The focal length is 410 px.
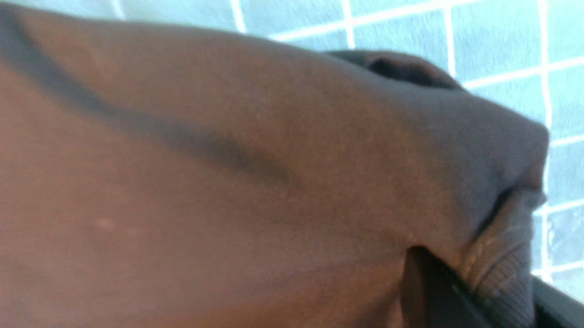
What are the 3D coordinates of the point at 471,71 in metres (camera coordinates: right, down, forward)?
(0.083, -0.049, 0.202)

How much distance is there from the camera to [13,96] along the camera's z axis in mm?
169

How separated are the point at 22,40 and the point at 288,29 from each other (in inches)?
4.33

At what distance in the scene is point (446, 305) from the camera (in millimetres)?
83

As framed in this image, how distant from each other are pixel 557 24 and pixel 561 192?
8.8cm

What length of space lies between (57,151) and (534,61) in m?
0.22

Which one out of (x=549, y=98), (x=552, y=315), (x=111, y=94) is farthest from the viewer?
(x=549, y=98)

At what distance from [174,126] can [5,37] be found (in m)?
0.08

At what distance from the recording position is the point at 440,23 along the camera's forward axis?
0.637 ft

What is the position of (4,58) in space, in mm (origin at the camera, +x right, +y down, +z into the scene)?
(-121, -46, 169)

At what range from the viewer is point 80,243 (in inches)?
6.79

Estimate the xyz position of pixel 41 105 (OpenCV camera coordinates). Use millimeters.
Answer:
(-104, -27, 168)

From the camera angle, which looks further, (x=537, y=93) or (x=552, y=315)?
(x=537, y=93)

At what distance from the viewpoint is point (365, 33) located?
0.627 ft

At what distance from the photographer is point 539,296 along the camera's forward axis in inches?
3.15

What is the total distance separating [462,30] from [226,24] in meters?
0.11

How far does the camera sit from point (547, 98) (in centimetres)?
21.1

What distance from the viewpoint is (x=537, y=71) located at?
0.677 ft

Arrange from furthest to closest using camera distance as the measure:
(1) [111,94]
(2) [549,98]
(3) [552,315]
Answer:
1. (2) [549,98]
2. (1) [111,94]
3. (3) [552,315]

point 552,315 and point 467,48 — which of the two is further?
point 467,48

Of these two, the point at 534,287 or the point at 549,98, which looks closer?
the point at 534,287

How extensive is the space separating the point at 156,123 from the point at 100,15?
0.06 metres

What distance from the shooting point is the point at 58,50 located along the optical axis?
16.9 centimetres
